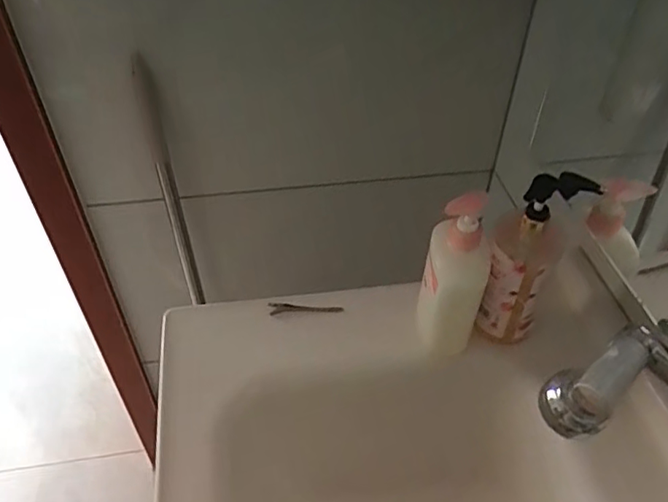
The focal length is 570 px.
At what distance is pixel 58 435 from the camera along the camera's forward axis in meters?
1.51

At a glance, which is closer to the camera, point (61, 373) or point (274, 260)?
point (274, 260)

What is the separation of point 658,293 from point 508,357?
24.7cm

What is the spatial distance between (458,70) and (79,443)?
4.279ft

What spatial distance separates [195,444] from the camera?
0.64 meters

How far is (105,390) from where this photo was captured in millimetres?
1585

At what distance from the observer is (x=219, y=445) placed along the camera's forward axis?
0.64m

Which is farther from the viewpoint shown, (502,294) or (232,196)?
(232,196)

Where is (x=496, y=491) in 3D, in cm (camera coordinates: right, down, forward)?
(17.3, 25.5, 60.7)

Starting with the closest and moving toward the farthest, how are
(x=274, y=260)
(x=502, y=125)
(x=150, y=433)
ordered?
(x=502, y=125) → (x=150, y=433) → (x=274, y=260)

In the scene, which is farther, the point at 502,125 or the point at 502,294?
the point at 502,125

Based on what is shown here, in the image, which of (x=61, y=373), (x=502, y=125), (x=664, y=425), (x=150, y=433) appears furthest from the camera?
(x=61, y=373)

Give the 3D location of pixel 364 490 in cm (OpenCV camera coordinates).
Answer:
(3.4, 26.4, 62.9)

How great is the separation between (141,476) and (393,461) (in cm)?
101.2

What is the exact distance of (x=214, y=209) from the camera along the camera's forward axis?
98.7 cm

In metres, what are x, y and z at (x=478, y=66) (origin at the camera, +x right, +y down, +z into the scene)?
(0.198, -0.252, 0.782)

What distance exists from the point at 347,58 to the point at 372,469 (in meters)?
0.44

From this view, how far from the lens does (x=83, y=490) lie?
141.5cm

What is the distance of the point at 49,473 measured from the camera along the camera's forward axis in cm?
142.9

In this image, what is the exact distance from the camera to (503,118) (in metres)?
0.89

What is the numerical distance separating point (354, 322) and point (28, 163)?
18.94 inches

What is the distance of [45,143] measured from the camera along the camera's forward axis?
0.75m

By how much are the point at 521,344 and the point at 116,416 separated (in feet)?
3.97
